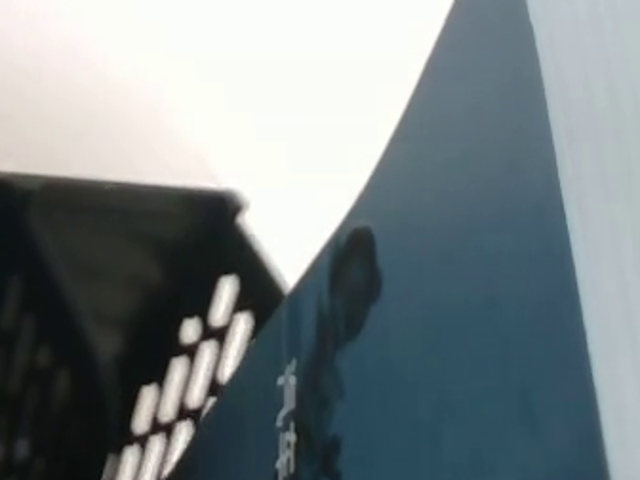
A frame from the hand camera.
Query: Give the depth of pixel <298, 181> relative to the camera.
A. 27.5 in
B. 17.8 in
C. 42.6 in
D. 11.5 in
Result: B.
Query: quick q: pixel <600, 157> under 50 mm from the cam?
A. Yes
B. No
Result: B.
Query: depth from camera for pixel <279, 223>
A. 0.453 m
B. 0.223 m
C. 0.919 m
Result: A.
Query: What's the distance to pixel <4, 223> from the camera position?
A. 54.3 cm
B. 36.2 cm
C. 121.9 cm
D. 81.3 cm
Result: B.
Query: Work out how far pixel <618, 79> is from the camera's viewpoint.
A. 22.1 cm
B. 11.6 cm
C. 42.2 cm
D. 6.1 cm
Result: B.
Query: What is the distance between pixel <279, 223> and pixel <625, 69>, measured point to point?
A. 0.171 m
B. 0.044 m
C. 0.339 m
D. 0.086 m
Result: C.
